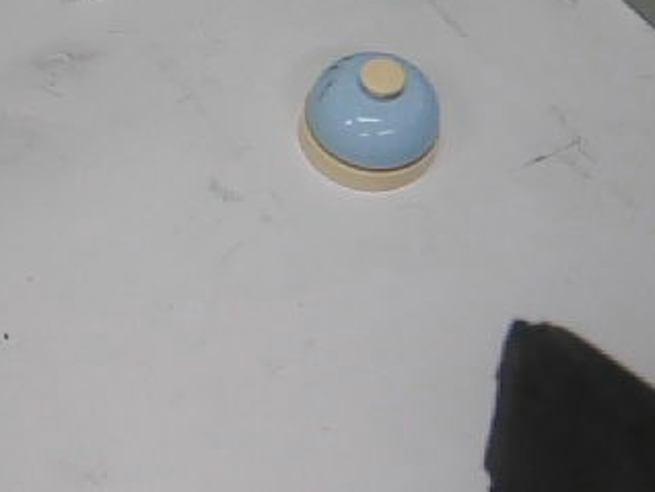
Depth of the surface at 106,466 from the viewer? That's 37.0 cm.
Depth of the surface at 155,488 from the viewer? That's 36.9 cm.
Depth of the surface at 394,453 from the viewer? That's 39.0 cm.
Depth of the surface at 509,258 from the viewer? That's 44.4 cm.
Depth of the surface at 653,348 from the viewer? That's 43.2 cm.
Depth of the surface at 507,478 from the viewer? That's 11.1 cm.
